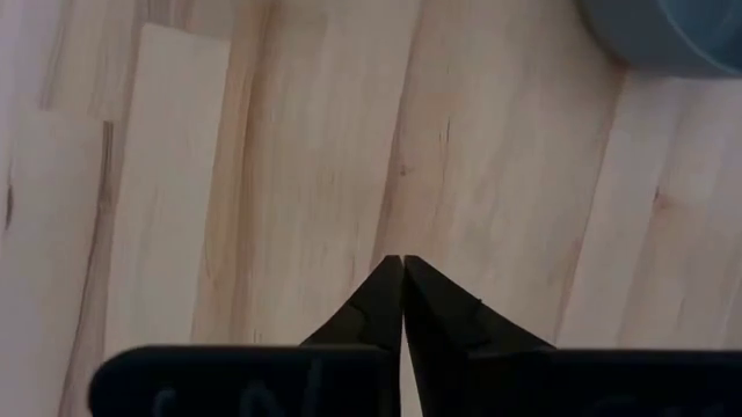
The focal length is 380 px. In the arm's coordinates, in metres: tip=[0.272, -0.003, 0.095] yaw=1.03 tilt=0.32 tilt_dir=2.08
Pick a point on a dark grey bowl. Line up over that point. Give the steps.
Dark grey bowl: at (676, 36)
Going straight down, the gripper lands at: (362, 233)
Gap right in the image ≈ 0.140 m
Gap up in the image ≈ 0.095 m
Image right, in the arm's axes = (cos(yaw), sin(yaw)) = (cos(1.03), sin(1.03)) = (0.515, 0.857)
Image up, in the arm's axes = (-sin(yaw), cos(yaw)) = (-0.857, 0.515)
Move = gap right × image right + gap up × image up = 0.140 × (0.515, 0.857) + 0.095 × (-0.857, 0.515) = (-0.009, 0.169) m
Target = tip + move = (0.272, -0.003) + (-0.009, 0.169) = (0.263, 0.166) m
Length of the move = √((-0.009)² + 0.169²) = 0.169 m
Lined up before the move (within 0.02 m)? 0.169 ≥ 0.02, so no
